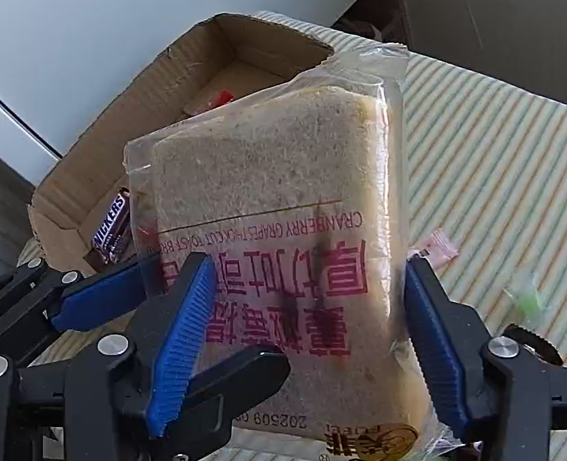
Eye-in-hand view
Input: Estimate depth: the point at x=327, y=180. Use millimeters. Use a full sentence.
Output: Relative to the camera, the point at x=327, y=180 sits at a depth of 106 millimeters.
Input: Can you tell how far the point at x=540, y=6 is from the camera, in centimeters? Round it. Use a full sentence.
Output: From where the picture was taken, the point at x=540, y=6 is about 45 centimeters away.
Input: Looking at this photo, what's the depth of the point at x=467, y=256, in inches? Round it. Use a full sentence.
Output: Along the camera's viewing axis, the point at x=467, y=256 is 10 inches out.
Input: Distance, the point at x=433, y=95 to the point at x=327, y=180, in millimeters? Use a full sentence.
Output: Measured point to point, the point at x=433, y=95 and the point at x=327, y=180 are 236 millimeters apart.
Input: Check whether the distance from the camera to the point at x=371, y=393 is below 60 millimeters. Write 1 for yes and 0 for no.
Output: 0
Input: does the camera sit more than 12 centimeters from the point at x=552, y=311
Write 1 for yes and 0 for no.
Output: 1
